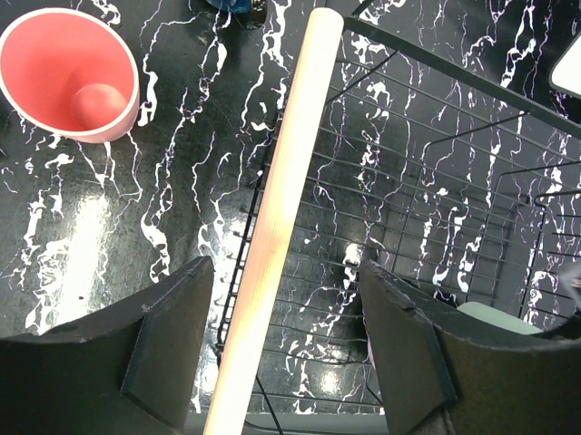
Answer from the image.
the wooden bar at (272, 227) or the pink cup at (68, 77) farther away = pink cup
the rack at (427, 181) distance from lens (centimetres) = 43.7
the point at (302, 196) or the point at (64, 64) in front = point at (64, 64)
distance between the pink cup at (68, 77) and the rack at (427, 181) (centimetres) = 38.7
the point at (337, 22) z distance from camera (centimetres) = 17.9
